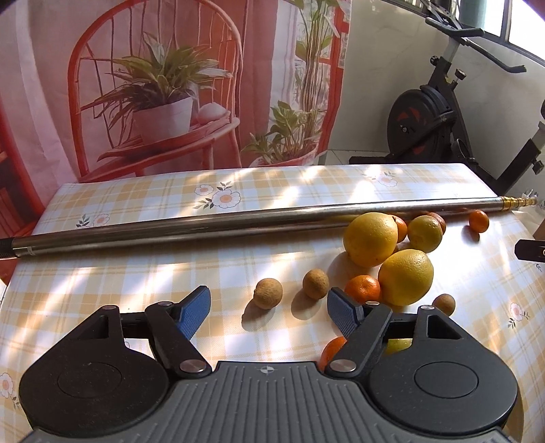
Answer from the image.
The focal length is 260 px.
(1) To pick up the small round brown fruit, how wide is it across? Tell me briefly.
Solution: I'd put it at 2.5cm.
(2) Estimate how far from the lens the small round brown fruit is. Tell me briefly.
Solution: 21.4cm or so.
